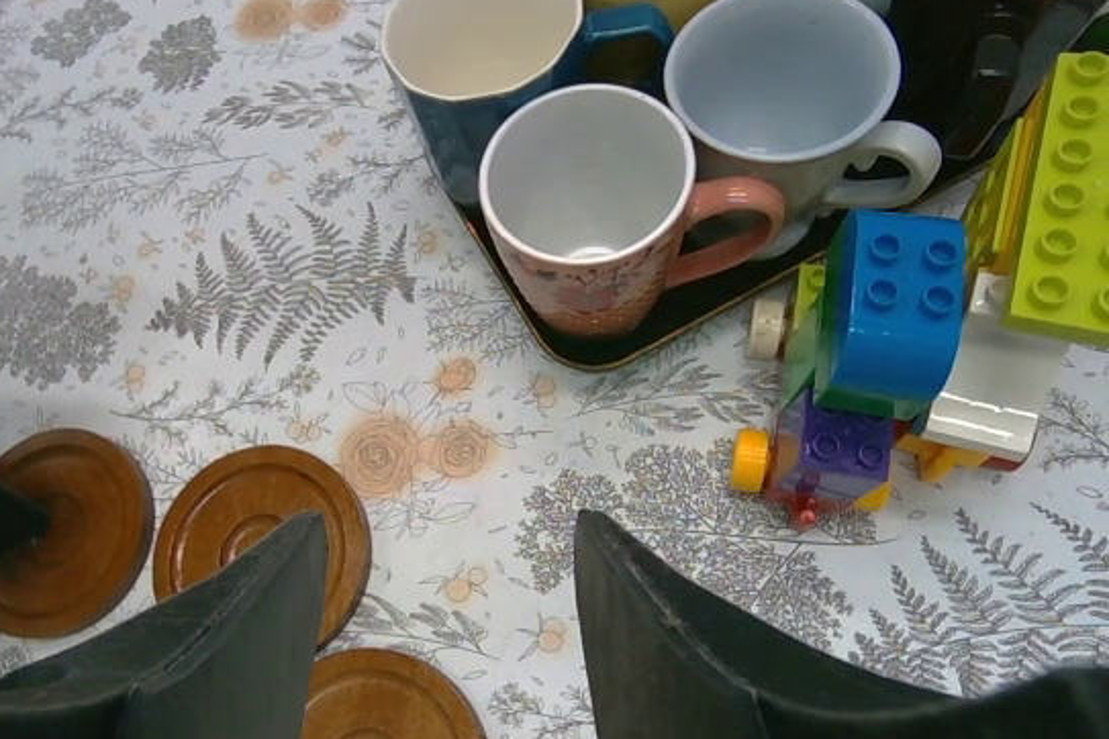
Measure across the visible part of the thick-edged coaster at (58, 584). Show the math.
Actual size ≈ 10.5 cm
Edge pixels: (42, 635), (86, 432)
Size in pixels = √((86 - 42)² + (635 - 432)²) = 208 px
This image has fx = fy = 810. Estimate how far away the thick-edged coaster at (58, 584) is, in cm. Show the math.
Depth = focal length × actual size / size in pixels = 810 × 10.5 / 208 = 40.9 cm
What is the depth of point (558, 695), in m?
0.345
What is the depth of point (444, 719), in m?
0.343
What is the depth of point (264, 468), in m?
0.401
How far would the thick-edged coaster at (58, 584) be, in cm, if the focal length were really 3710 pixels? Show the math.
Depth = focal length × actual size / size in pixels = 3710 × 10.5 / 208 = 187.3 cm
